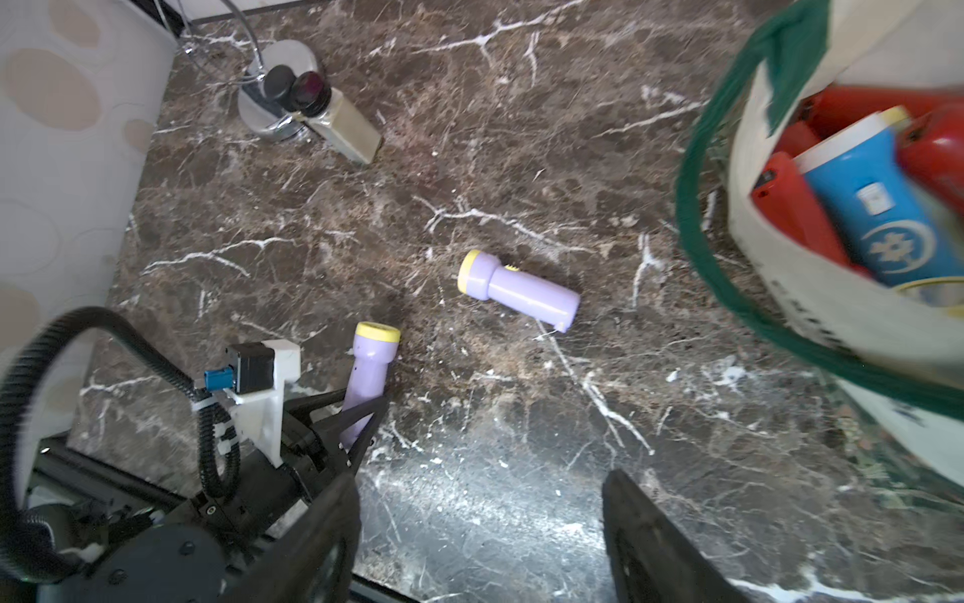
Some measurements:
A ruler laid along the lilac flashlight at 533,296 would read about 118 mm.
